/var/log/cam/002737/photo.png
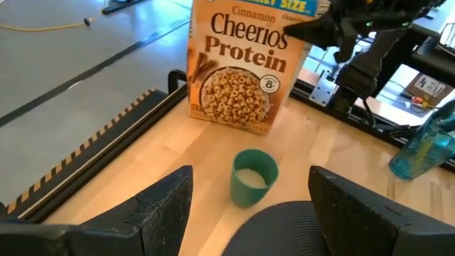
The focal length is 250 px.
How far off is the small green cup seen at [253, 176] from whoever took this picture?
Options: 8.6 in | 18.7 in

18.7 in

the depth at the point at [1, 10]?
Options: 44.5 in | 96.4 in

96.4 in

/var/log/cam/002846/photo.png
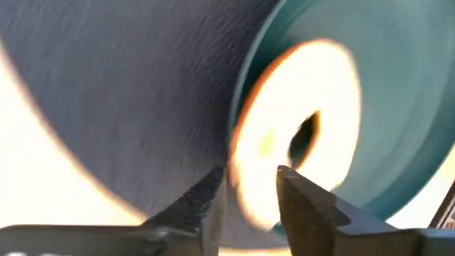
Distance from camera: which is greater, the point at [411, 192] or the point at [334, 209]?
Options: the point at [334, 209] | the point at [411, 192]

the point at [411, 192]

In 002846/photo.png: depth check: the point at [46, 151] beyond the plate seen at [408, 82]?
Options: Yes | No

No

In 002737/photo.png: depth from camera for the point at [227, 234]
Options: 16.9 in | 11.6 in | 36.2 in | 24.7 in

16.9 in

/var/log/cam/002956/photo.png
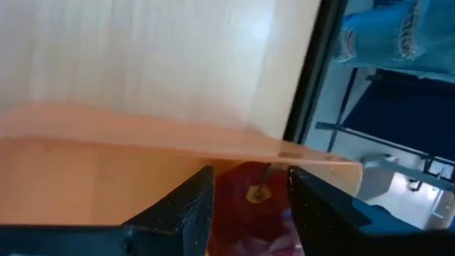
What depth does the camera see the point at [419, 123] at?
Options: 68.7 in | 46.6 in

46.6 in

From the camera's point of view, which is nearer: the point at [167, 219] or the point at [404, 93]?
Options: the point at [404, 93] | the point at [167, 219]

the point at [167, 219]

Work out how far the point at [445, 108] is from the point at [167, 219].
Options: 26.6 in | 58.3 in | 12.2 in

58.3 in

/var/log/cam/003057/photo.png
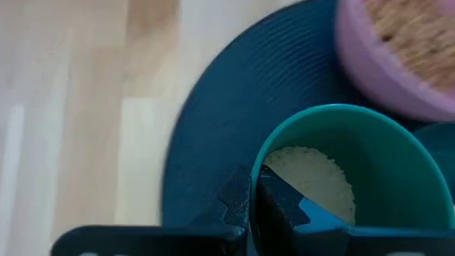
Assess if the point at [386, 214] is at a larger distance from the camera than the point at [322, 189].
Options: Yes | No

No

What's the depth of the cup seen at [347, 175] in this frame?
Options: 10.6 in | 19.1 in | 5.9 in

5.9 in

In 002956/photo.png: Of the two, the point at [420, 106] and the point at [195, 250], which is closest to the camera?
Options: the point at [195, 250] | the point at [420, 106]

the point at [195, 250]

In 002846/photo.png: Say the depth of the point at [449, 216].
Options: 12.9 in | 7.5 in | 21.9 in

12.9 in

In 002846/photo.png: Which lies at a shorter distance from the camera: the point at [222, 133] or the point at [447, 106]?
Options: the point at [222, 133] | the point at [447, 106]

the point at [222, 133]

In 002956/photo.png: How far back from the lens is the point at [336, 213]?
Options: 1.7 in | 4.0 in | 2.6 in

2.6 in

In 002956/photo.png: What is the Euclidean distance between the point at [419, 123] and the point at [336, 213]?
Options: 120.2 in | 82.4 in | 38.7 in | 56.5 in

56.5 in

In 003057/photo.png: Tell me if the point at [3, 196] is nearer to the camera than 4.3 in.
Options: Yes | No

No

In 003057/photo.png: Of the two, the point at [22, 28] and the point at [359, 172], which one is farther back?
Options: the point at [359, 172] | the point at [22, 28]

the point at [22, 28]

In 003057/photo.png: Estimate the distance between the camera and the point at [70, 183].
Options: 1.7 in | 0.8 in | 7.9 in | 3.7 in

7.9 in

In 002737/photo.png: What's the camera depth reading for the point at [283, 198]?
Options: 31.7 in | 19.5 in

19.5 in

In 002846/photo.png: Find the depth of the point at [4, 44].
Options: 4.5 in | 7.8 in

4.5 in

